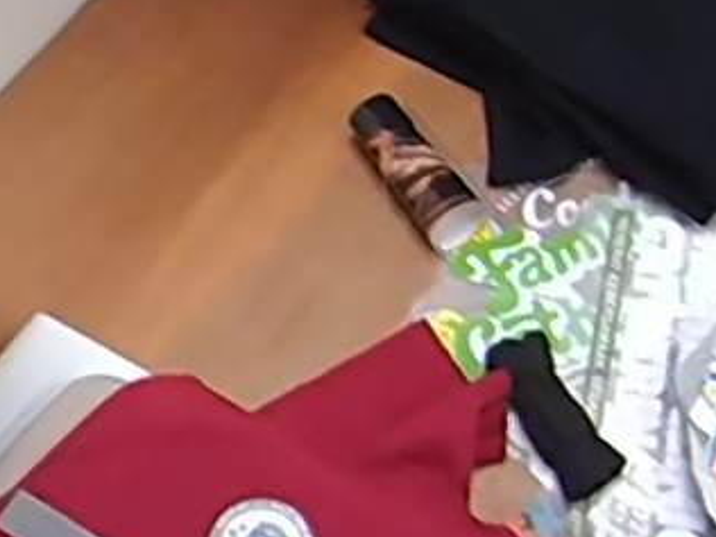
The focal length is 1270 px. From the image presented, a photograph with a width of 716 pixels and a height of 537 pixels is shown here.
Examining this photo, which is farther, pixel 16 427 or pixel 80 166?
pixel 80 166

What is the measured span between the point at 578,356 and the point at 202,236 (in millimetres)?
322

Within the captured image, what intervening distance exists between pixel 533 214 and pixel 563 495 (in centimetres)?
23.7

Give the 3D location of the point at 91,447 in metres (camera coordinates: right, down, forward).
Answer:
(-0.169, 0.114, 0.843)

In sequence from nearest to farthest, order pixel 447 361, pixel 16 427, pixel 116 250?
pixel 16 427 < pixel 447 361 < pixel 116 250

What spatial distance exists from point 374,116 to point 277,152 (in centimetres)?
9.3

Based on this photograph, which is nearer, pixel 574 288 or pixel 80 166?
pixel 574 288

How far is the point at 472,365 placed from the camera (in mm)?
958

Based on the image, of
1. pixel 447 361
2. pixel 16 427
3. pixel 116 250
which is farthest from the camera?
pixel 116 250

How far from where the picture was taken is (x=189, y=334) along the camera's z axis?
3.313 ft

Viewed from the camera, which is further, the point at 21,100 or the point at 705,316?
the point at 21,100

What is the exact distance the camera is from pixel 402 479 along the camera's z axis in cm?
86.9

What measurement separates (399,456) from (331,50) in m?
0.399

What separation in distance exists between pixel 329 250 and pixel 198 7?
29.0cm

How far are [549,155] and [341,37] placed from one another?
0.710ft

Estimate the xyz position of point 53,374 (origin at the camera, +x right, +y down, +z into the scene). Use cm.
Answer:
(-20.5, 7.1, 88.9)

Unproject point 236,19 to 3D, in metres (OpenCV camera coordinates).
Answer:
(-0.109, -0.227, 1.154)

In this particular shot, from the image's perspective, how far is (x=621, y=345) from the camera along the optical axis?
3.158 feet

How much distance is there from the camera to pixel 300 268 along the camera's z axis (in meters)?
1.023

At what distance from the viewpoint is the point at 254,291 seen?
1019 mm

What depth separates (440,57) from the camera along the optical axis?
3.594 feet

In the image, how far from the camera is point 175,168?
3.568ft

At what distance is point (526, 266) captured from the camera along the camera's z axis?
992 mm
